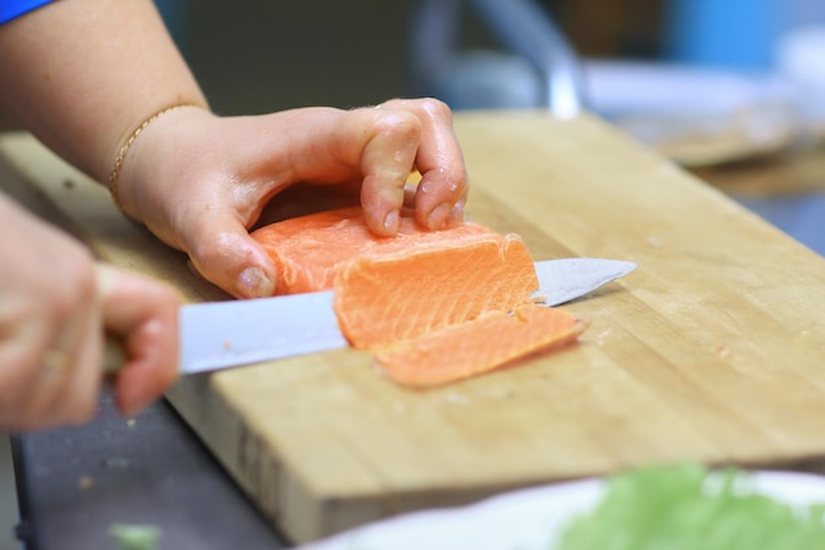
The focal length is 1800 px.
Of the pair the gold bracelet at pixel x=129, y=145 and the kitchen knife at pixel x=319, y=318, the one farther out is the gold bracelet.
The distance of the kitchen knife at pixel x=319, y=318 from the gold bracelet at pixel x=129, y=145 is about 18.4 centimeters.
